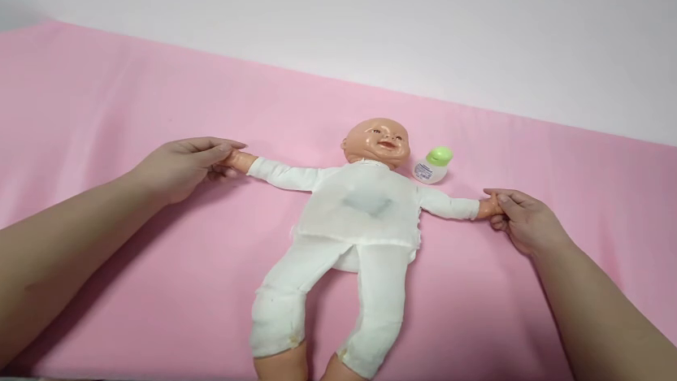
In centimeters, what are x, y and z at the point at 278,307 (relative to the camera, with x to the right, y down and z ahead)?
(-5.3, 14.4, 26.6)

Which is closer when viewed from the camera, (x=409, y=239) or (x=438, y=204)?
(x=409, y=239)

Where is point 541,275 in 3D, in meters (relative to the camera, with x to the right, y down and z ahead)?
(0.294, 0.163, 0.338)

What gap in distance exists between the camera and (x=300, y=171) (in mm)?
422

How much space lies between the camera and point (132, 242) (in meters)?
0.371

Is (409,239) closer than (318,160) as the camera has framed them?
Yes

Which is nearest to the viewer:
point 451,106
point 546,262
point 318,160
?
point 546,262

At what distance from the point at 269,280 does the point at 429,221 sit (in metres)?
0.255

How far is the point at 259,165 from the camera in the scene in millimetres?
404

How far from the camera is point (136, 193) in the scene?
0.328m

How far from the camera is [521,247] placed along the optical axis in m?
0.359

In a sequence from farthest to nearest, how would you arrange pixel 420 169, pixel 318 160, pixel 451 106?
1. pixel 451 106
2. pixel 318 160
3. pixel 420 169

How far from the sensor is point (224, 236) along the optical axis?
1.261 ft

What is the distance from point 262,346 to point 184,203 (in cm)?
27.0

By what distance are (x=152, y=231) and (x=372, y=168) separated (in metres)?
0.311

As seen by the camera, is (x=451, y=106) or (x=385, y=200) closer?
(x=385, y=200)

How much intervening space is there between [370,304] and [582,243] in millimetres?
429

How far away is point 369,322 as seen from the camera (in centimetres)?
25.9

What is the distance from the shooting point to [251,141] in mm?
505

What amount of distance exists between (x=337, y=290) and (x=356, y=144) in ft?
0.881

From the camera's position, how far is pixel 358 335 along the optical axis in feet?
0.838

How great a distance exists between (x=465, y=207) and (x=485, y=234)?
8.1cm

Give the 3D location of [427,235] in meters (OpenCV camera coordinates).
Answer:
(0.143, 0.095, 0.395)
